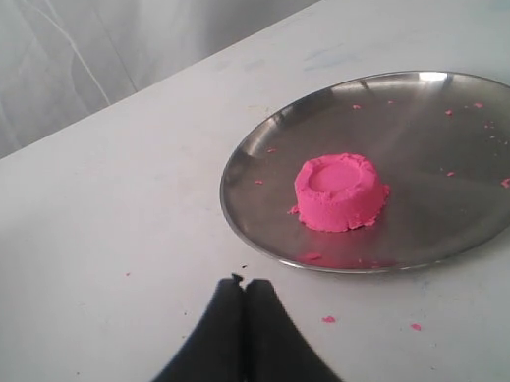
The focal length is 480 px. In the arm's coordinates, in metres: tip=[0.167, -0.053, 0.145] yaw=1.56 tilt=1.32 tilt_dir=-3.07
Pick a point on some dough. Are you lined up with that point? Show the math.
Dough: at (339, 191)
Where the gripper would land if it went straight down: below the image
Error right in the image ≈ 0.036 m
Error up in the image ≈ 0.203 m
Image right, in the arm's axes = (cos(yaw), sin(yaw)) = (cos(1.56), sin(1.56)) = (0.011, 1.000)
Image up, in the arm's axes = (-sin(yaw), cos(yaw)) = (-1.000, 0.011)
Move = error right × image right + error up × image up = 0.036 × (0.011, 1.000) + 0.203 × (-1.000, 0.011) = (-0.203, 0.038) m
Target = tip + move = (0.167, -0.053) + (-0.203, 0.038) = (-0.036, -0.015) m
Distance to move = √((-0.203)² + 0.038²) = 0.207 m
Lined up (within 0.02 m)? 0.207 ≥ 0.02, so no
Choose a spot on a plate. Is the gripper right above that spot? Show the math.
Plate: at (436, 223)
Where the gripper would land if it went straight down: below the image
Error right in the image ≈ 0.093 m
Error up in the image ≈ 0.177 m
Image right, in the arm's axes = (cos(yaw), sin(yaw)) = (cos(1.56), sin(1.56)) = (0.011, 1.000)
Image up, in the arm's axes = (-sin(yaw), cos(yaw)) = (-1.000, 0.011)
Move = error right × image right + error up × image up = 0.093 × (0.011, 1.000) + 0.177 × (-1.000, 0.011) = (-0.176, 0.095) m
Target = tip + move = (0.167, -0.053) + (-0.176, 0.095) = (-0.009, 0.042) m
Distance to move = √((-0.176)² + 0.095²) = 0.200 m
Lined up (within 0.02 m)? 0.200 ≥ 0.02, so no
